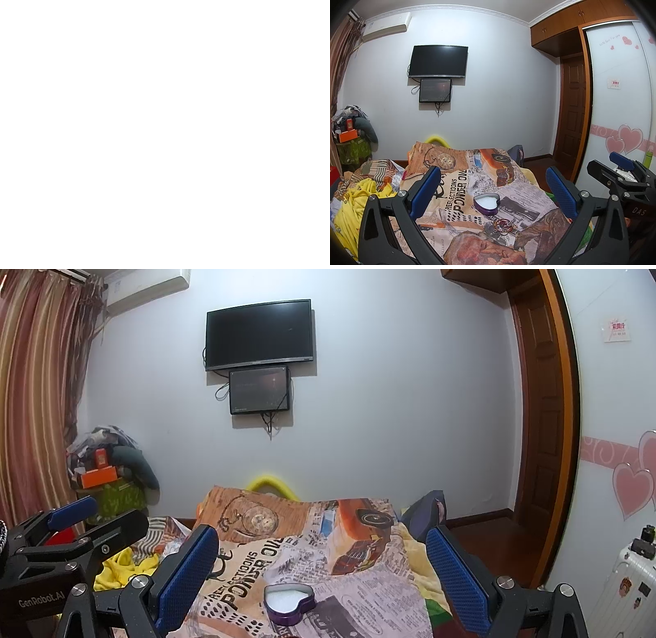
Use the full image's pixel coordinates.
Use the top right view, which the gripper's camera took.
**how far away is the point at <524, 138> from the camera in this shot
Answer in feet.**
approximately 6.6 feet

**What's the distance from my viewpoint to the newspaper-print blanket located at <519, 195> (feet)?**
approximately 1.6 feet

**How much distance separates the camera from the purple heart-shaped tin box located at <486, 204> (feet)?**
approximately 1.3 feet

